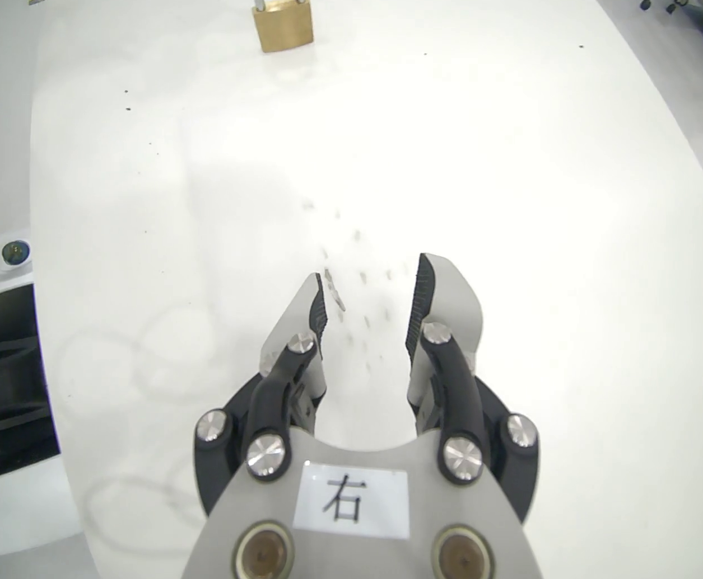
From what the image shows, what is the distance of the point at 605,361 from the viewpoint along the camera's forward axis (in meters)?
0.180

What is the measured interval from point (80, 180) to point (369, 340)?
0.837 ft

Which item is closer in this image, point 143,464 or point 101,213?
point 143,464

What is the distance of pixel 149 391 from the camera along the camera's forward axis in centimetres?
16.9

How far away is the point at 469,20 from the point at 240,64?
0.719 feet

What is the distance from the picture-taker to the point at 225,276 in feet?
0.590

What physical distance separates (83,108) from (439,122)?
305 mm

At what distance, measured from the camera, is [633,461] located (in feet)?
0.562

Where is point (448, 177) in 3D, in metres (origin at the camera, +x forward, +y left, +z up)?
(0.195, -0.075, 0.086)

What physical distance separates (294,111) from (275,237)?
107 millimetres

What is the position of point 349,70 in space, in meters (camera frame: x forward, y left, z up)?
(0.207, 0.001, 0.185)

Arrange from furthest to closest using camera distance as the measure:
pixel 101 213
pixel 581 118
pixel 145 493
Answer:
pixel 581 118 → pixel 101 213 → pixel 145 493

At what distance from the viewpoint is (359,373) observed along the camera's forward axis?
173mm

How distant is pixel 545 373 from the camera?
0.582 ft

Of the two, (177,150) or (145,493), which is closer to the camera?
(145,493)

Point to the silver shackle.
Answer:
(259, 1)

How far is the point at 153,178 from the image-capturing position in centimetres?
19.0

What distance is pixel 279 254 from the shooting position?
0.183m
